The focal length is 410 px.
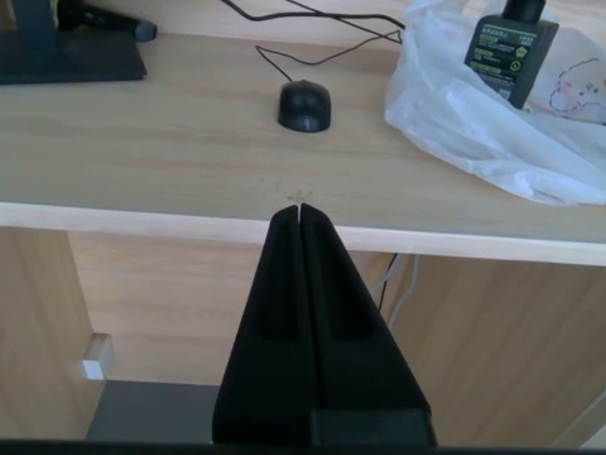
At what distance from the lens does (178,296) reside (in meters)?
0.978

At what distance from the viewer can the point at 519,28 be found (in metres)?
0.408

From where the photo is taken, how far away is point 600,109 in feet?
1.574

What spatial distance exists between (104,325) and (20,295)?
1.148 ft

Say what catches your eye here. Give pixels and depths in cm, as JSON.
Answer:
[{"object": "mouse", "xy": [304, 105], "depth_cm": 40.7}]

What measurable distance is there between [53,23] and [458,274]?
0.704 metres

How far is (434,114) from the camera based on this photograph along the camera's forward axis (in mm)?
374

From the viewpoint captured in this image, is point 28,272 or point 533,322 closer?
point 533,322

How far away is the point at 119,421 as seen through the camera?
41.84 inches

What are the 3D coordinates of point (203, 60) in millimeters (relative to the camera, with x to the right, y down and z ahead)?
(-141, -234, 564)

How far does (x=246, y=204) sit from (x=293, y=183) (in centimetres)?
4.7

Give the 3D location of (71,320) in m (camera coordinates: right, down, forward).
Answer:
(-0.534, 0.213, 0.889)

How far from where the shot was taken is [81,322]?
943mm

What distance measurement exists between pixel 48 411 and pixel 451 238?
2.960 ft

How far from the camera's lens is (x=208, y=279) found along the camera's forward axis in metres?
0.957

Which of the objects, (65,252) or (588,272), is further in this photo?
(65,252)

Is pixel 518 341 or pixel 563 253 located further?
pixel 518 341

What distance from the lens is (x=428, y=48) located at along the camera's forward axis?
0.427 m
